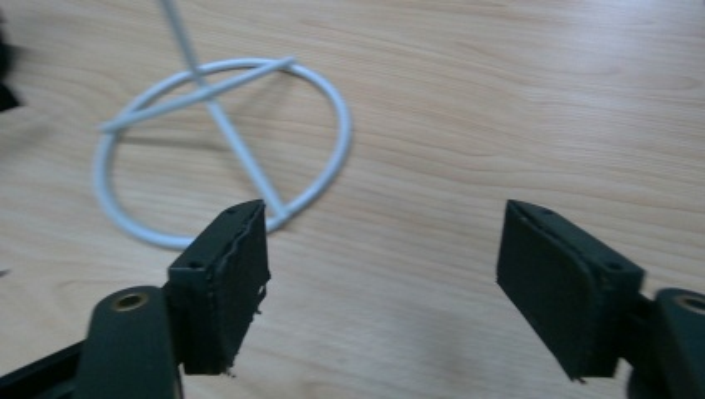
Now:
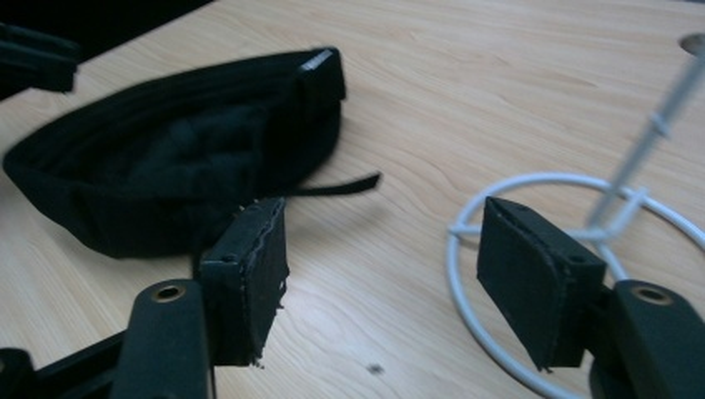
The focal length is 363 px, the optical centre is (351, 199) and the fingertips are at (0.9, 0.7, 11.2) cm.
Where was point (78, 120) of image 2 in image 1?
out of view
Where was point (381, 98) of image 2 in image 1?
[73, 23]
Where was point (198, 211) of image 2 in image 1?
out of view
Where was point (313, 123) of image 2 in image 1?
out of view
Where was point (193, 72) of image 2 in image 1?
out of view
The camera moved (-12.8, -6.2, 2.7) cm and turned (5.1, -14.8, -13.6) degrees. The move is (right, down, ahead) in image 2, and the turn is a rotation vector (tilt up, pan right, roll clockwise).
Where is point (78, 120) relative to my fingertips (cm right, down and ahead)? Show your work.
Match in image 1: out of view, so can't triangulate
Depth ≈ 26.6 cm
Right of the camera ≈ -20.2 cm
Down from the camera ≈ -5.8 cm
Offset = (right, down, depth) − fingertips = (-20.2, -5.8, 26.6) − (0.9, 0.7, 11.2) = (-21.1, -6.5, 15.4) cm
Is that point where the fingertips would close? no
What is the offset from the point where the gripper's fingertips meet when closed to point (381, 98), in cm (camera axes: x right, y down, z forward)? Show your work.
Match in image 1: (73, 23)
Lens distortion: small
With the camera's turn undone = (73, 23) rotated by (-5.1, 14.8, 13.6) degrees = (242, 40)
Disparity in x = 242 − 381 = -139 px
Pixels from centre = 242 − 351 = -109 px
Depth = (focal length × move right − pixels from centre × move ahead) ÷ disparity = (363 × (-12.8) − (-109) × 2.7) ÷ (-139) = (-4646.4 − (-294.3)) ÷ (-139) = -4352.1 ÷ (-139) = 31.3 cm
Right of the camera = (x − centre x) × depth ÷ focal length = (381 − 351) × 31.3 ÷ 363 = 2.6 cm
Down from the camera = (y − centre y) × depth ÷ focal length = (98 − 199) × 31.3 ÷ 363 = -8.7 cm
Offset = (right, down, depth) − fingertips = (2.6, -8.7, 31.3) − (0.9, 0.7, 11.2) = (1.7, -9.4, 20.1) cm
Is that point where the fingertips would close? no
